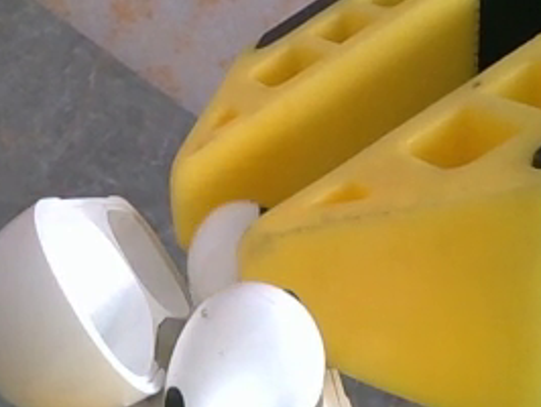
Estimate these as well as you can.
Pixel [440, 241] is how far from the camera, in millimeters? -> Estimated at 85 millimetres.
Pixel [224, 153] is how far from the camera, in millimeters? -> Estimated at 116 millimetres.
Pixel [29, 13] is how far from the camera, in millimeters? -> Estimated at 726 millimetres.
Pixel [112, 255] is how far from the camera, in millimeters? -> Estimated at 80 millimetres.
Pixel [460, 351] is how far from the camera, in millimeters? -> Estimated at 90 millimetres.
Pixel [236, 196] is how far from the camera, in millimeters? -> Estimated at 119 millimetres.
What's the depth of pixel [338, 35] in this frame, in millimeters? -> It's roughly 134 millimetres from the lens.
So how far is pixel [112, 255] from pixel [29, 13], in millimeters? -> Just about 702 millimetres.
